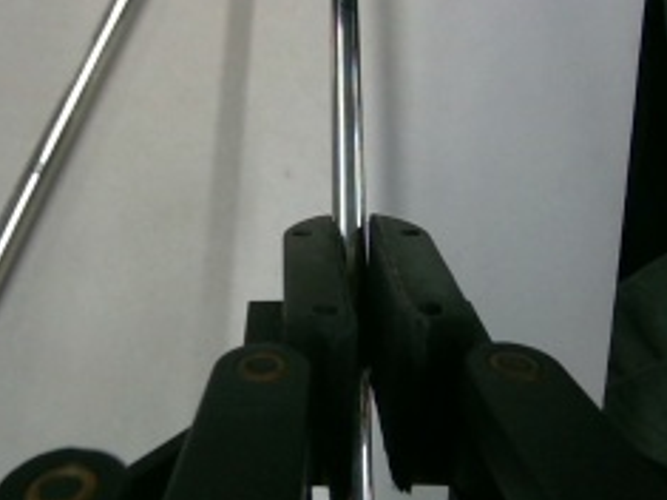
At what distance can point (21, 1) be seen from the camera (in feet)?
0.490

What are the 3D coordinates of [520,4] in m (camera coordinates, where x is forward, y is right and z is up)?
(0.155, 0.047, 0.062)

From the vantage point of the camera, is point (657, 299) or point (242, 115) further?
point (657, 299)

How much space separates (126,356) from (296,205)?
0.194ft

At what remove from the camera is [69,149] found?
153 millimetres

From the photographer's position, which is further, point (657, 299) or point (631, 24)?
point (657, 299)

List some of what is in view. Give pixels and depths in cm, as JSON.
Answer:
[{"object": "loose steel rod", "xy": [58, 123], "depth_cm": 15.2}]

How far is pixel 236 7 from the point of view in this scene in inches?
5.99

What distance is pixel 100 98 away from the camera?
6.00 inches

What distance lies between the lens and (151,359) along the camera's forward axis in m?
0.158

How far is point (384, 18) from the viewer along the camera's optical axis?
0.505 feet

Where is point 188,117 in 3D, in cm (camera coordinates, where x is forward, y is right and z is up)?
(15.4, -3.7, 3.4)

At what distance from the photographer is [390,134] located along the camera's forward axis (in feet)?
0.514

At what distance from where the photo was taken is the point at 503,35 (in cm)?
15.6

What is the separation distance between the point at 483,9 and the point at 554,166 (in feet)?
0.143

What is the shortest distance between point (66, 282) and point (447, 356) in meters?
0.117
